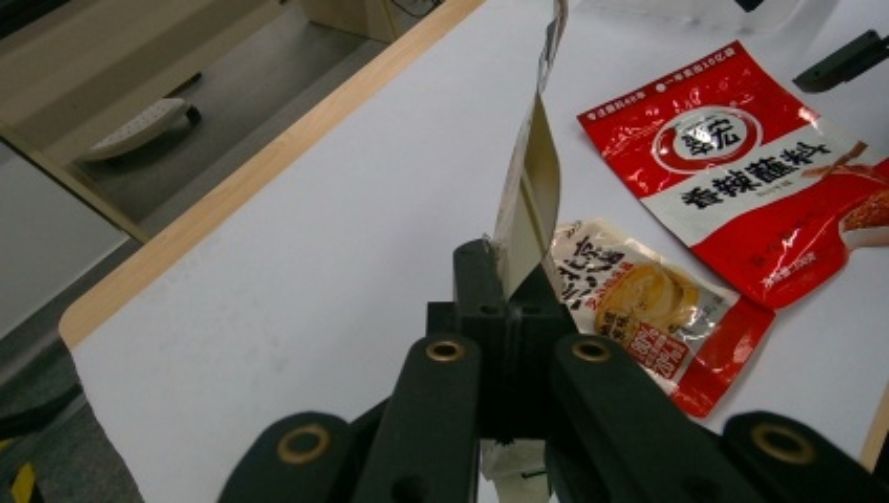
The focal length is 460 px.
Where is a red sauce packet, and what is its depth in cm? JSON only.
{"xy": [745, 172], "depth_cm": 34.2}
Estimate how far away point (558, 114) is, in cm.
43.6
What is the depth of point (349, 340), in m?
0.344
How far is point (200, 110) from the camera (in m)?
1.825
